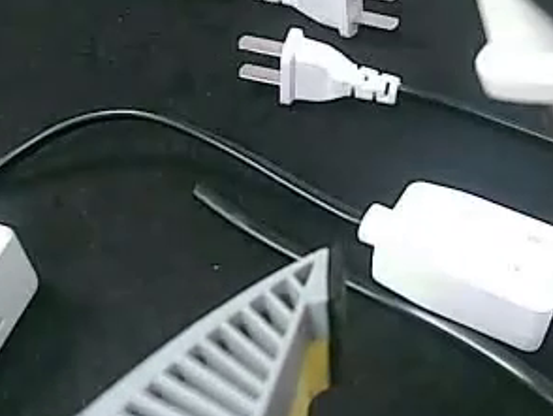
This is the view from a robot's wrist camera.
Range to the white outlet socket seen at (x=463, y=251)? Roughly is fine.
22 centimetres
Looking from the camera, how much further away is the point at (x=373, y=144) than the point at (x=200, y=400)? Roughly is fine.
18 centimetres
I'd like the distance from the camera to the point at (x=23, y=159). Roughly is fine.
28 centimetres
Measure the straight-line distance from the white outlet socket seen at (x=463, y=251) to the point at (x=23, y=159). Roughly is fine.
14 centimetres
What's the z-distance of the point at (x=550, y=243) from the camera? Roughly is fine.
22 centimetres
